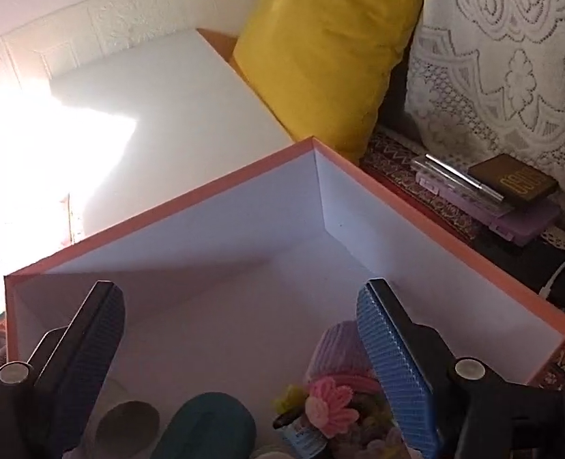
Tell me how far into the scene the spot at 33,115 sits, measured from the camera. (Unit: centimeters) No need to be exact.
roughly 70cm
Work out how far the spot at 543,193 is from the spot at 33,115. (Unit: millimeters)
roughly 784mm
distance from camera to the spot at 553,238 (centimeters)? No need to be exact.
roughly 45cm
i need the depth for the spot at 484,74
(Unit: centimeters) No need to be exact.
roughly 49cm
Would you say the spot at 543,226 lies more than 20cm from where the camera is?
yep
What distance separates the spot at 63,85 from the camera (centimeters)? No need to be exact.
roughly 68cm
